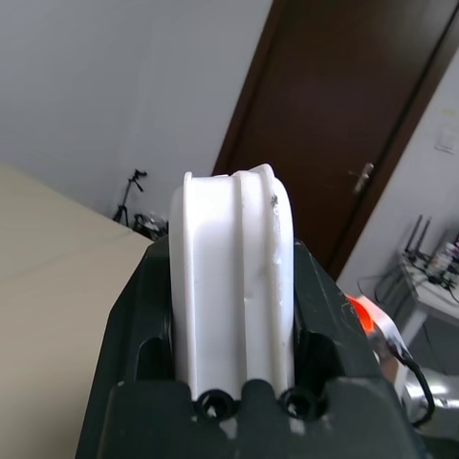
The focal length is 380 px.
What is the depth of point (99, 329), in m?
0.501
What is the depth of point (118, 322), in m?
0.083
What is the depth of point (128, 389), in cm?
6.5
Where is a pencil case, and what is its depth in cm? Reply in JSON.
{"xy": [231, 239], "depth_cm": 8.5}
